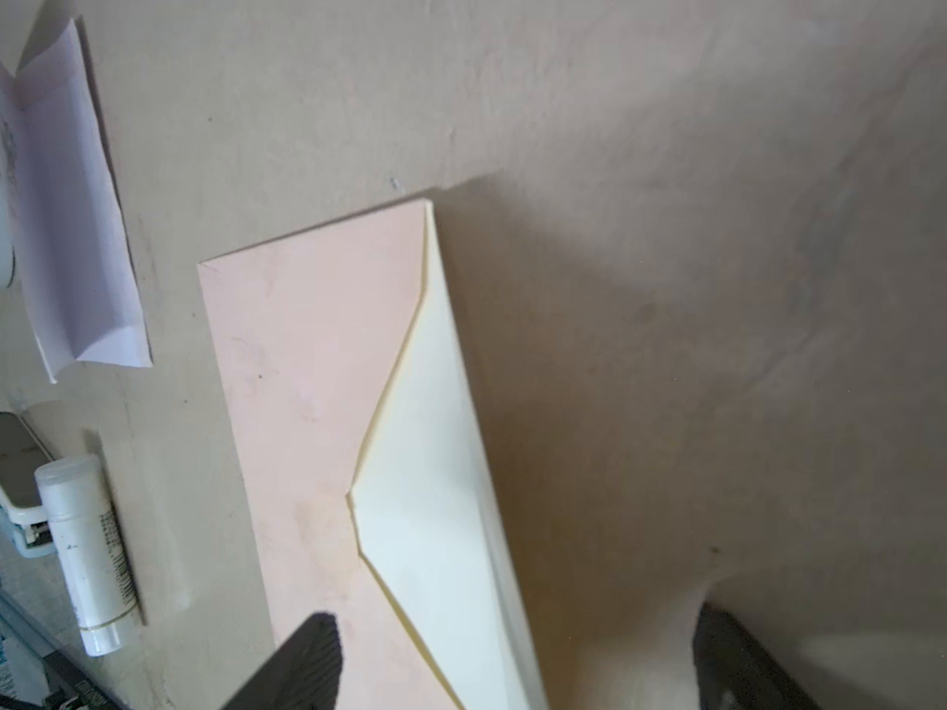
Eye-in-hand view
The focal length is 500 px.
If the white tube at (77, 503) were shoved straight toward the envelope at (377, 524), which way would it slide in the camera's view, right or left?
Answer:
right
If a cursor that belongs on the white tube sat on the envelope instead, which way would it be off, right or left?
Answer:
right
